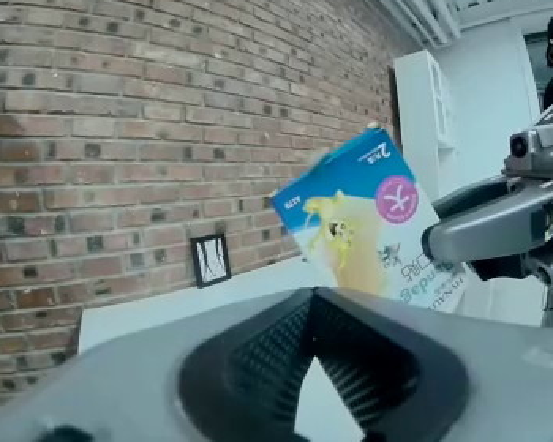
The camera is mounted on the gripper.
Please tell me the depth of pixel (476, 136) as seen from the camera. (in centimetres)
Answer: ~174.9 centimetres
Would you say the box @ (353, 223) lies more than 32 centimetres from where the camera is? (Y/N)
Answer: N
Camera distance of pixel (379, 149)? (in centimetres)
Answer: ~13.2 centimetres
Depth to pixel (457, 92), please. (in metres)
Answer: ~1.781 metres
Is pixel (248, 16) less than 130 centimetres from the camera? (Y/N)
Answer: Y
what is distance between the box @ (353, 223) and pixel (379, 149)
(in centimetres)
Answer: ~4.9 centimetres
